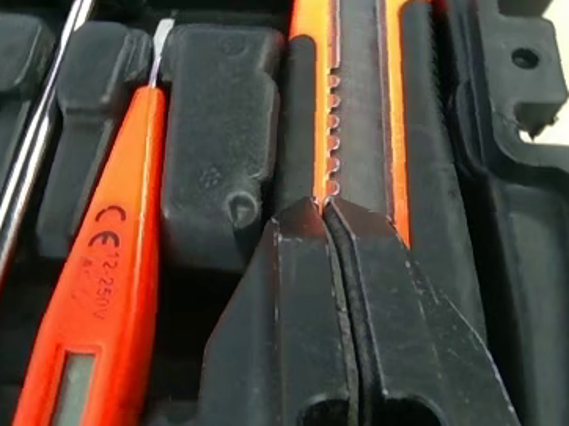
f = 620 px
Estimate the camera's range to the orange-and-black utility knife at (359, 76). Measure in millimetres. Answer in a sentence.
From the lens, the orange-and-black utility knife at (359, 76) is about 118 millimetres away.
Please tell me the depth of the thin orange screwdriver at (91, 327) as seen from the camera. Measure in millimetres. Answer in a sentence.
The distance between the lens and the thin orange screwdriver at (91, 327) is 96 millimetres.
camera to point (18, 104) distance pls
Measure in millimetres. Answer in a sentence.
Judging by eye, point (18, 104) is 123 millimetres from the camera.
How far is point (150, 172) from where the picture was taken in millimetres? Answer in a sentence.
The distance from the camera to point (150, 172) comes out to 111 millimetres.
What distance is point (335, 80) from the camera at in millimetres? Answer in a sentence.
Measured from the camera, point (335, 80) is 118 millimetres away.
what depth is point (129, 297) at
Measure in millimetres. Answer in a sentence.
The distance from the camera to point (129, 297) comes out to 99 millimetres.
